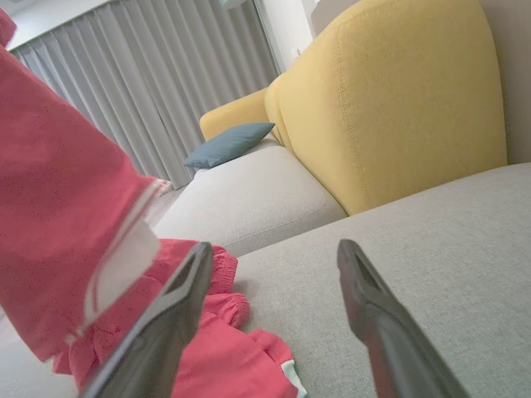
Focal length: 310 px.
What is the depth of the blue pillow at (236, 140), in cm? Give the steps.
True size ~ 52.7 cm
Opposite edges: (191, 167), (269, 122)
Apparent size = sqrt((269 - 191)**2 + (167 - 122)**2) = 90 px
Distance = focal length * true size / apparent size = 310 * 52.7 / 90 = 181.5 cm
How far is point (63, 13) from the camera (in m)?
3.097
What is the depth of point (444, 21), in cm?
49.0
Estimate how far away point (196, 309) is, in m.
0.088
